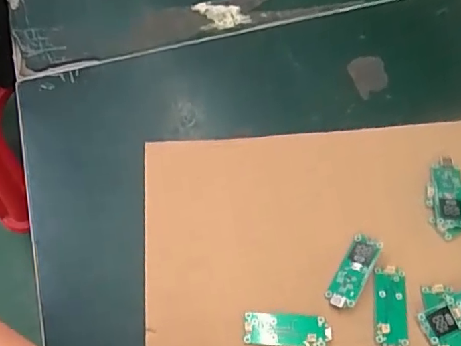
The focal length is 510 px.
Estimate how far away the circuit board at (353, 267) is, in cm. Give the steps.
Endpoints: (372, 238), (335, 308)
Physical span ≈ 5.0 cm
Span in pixels = √((372 - 335)² + (308 - 238)²) = 79 px
Depth = focal length × physical span / span in pixels = 510 × 5.0 / 79 = 32.3 cm
